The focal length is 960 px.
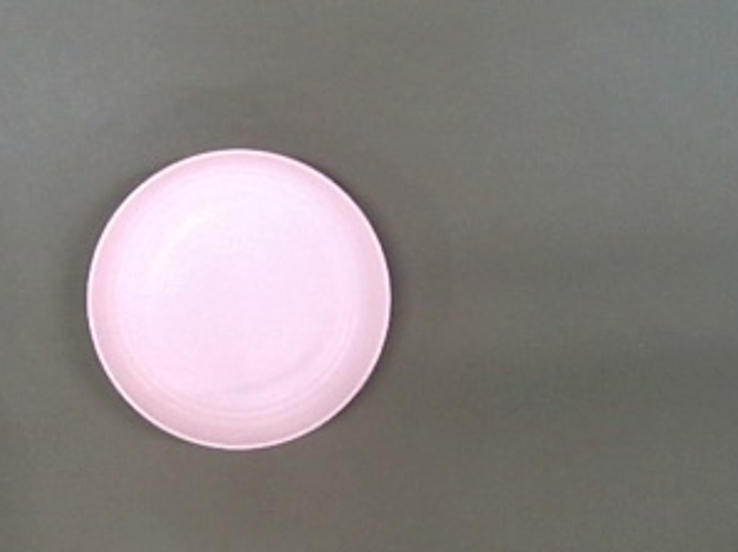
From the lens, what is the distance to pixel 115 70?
61.9 cm

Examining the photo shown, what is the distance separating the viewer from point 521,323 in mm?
677

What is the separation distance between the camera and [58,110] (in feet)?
2.03

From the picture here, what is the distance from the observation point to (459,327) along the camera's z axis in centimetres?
67.2

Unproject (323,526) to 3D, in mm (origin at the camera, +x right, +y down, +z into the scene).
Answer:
(-33, 176, 680)

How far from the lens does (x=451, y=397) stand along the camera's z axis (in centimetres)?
67.8

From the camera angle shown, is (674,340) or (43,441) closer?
(43,441)

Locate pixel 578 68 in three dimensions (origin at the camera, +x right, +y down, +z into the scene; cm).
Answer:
(13.7, -13.9, 65.7)

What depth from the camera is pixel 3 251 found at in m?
0.63

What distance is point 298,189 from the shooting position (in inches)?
25.12

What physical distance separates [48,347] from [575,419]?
369mm

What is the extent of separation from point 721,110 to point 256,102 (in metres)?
0.31

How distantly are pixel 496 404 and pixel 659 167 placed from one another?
195 millimetres

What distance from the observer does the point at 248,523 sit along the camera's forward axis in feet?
2.21

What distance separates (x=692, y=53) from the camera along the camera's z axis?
665 millimetres

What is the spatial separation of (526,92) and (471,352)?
0.589 ft

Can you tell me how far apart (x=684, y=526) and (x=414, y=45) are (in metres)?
0.39

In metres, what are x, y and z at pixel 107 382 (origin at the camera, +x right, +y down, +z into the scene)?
(-0.180, 0.074, 0.648)

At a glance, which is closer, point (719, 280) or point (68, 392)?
point (68, 392)

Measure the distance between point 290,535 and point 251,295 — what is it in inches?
6.87
